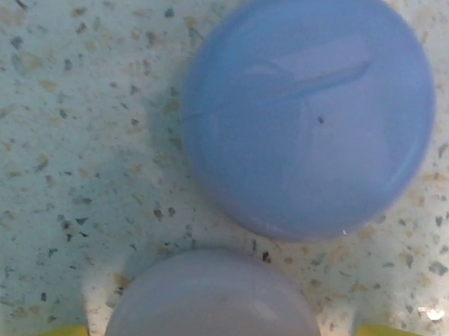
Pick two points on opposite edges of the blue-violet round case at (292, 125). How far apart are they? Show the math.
Physical size ≈ 4.6 cm
Edges: (209, 195), (409, 28)
Apparent size = √((409 − 209)² + (195 − 28)²) = 261 px
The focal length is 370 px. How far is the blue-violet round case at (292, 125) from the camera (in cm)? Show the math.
Distance from the camera = focal length × physical size ÷ apparent size = 370 × 4.6 ÷ 261 = 6.5 cm
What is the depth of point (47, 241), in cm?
8.8
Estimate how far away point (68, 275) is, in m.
0.090
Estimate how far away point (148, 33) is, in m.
0.079
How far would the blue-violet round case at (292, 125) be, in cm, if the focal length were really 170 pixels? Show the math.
Distance from the camera = focal length × physical size ÷ apparent size = 170 × 4.6 ÷ 261 = 3.0 cm
